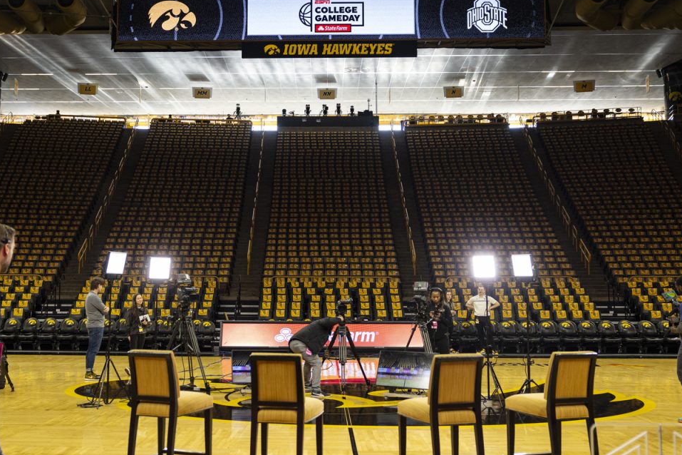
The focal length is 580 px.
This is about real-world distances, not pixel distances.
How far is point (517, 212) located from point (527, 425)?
12.4 meters

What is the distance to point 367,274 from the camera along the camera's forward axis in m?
15.2

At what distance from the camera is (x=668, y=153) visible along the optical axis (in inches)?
814

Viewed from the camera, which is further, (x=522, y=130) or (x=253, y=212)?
(x=522, y=130)

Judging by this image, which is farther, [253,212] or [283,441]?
[253,212]

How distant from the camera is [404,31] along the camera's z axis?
9294 mm

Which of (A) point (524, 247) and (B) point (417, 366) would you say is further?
(A) point (524, 247)

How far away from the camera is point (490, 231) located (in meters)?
17.1

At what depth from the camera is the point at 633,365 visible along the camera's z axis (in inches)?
464

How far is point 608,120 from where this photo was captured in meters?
23.2

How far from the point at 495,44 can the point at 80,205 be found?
13653mm

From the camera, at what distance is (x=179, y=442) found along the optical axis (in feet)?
18.0

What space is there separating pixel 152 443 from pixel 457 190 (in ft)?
50.2

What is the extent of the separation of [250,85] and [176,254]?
8826 mm

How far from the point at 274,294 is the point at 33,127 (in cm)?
1366

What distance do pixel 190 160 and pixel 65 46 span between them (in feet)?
17.5

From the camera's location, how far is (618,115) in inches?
1026

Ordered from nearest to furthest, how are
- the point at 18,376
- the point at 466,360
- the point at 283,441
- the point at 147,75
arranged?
the point at 466,360 < the point at 283,441 < the point at 18,376 < the point at 147,75

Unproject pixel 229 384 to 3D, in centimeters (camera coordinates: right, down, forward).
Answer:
(-171, 241, 879)

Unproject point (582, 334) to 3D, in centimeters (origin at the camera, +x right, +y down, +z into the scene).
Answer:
(535, 237, 1316)

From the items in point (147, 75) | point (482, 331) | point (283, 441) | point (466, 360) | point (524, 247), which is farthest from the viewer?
point (147, 75)

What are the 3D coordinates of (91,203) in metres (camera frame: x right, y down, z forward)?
(-7.92, -0.76, 18.09)

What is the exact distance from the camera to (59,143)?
2095cm
